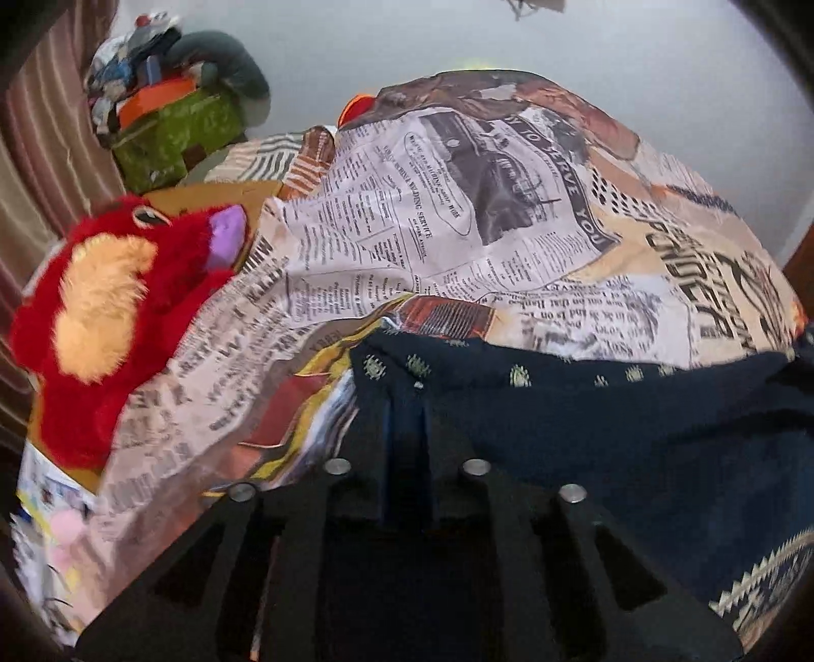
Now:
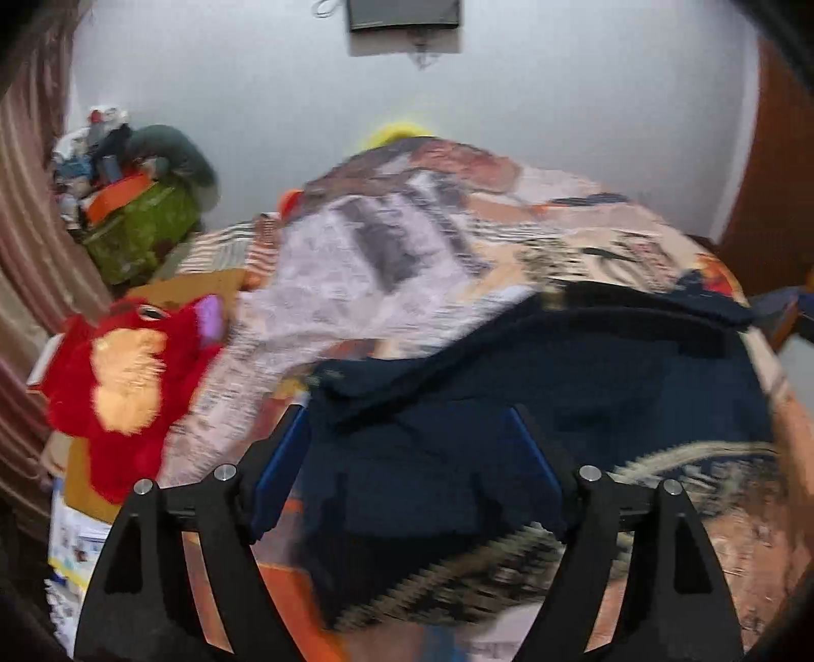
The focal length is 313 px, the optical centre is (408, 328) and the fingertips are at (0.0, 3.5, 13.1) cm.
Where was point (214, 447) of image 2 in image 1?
[185, 437]
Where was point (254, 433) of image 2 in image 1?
[251, 428]
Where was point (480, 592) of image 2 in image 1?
out of view
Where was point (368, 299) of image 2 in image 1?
[458, 241]
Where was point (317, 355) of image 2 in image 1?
[374, 310]
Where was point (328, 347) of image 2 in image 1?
[394, 301]
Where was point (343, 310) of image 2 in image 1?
[419, 249]
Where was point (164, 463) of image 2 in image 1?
[113, 443]
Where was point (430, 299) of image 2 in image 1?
[541, 262]
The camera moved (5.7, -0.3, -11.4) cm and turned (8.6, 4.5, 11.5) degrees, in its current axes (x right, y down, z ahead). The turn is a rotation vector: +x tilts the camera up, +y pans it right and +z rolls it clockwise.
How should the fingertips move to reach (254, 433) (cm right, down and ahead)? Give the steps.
In image 1: (251, 428)
Lens distortion: significant, but it mostly cancels in the depth
Corrected for the turn = (251, 428) rotated by (-8.6, -4.5, -11.5) degrees = (237, 525)
Parallax in y = 525 - 433 = 92 px
Pixels from centre = 525 - 328 = 197 px
Depth = (focal length · move down - pixels from centre · move ahead) / parallax = (313 · (-0.3) - 197 · (-11.4)) / 92 = (-93.9 - (-2245.8)) / 92 = 2151.9 / 92 = 23.4 cm
Right of the camera ≈ -13.2 cm
Down from the camera ≈ 9.0 cm
Offset = (right, down, depth) - fingertips = (-13.2, 9.0, 23.4) - (0.0, 3.5, 13.1) = (-13.2, 5.5, 10.3) cm
Between the fingers? no
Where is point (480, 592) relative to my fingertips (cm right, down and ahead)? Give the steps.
In image 1: out of view, so can't triangulate
Depth by eye ≈ 14.0 cm
Right of the camera ≈ 4.5 cm
Down from the camera ≈ 16.6 cm
Offset = (right, down, depth) - fingertips = (4.5, 16.6, 14.0) - (0.0, 3.5, 13.1) = (4.5, 13.1, 0.9) cm
Between the fingers? no
